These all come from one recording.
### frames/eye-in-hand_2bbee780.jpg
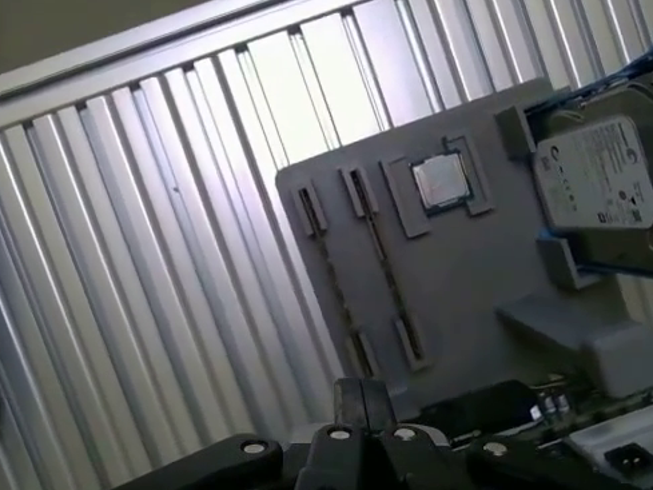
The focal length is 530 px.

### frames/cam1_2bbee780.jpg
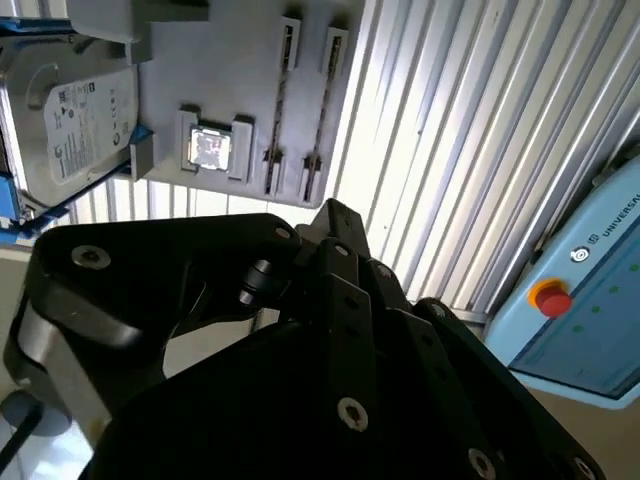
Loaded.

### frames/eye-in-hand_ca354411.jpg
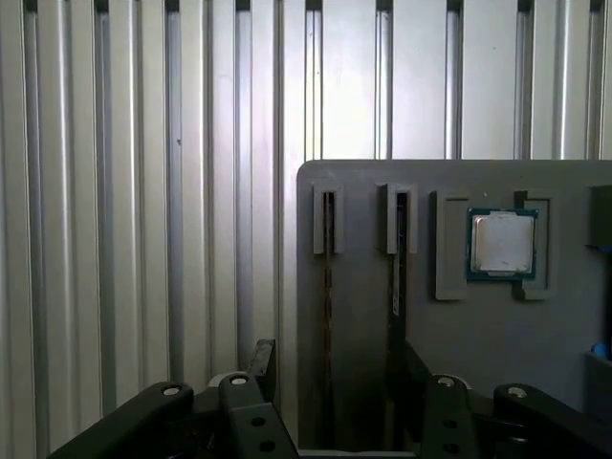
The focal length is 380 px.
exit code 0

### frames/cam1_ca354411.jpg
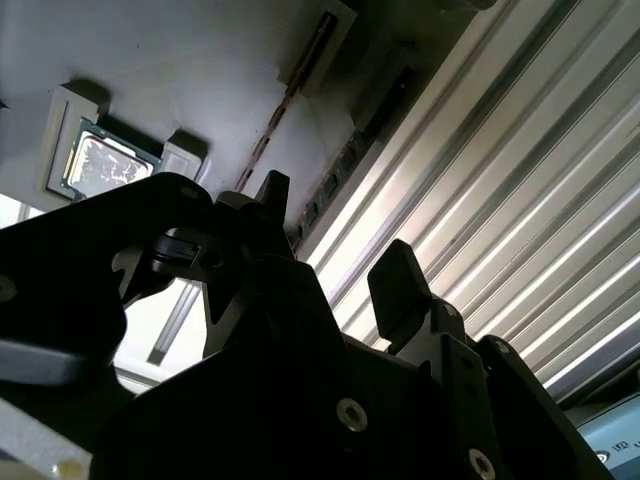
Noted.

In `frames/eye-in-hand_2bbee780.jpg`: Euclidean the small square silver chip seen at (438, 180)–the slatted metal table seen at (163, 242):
20 centimeters
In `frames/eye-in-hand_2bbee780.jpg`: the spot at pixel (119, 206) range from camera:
37 centimeters
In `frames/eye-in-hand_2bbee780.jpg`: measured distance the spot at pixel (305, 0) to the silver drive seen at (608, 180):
23 centimeters
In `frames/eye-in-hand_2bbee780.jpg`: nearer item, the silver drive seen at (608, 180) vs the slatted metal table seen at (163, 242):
the silver drive
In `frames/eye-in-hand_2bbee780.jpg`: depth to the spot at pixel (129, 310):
37 centimeters
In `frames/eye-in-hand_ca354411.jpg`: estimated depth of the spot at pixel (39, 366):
22 centimeters
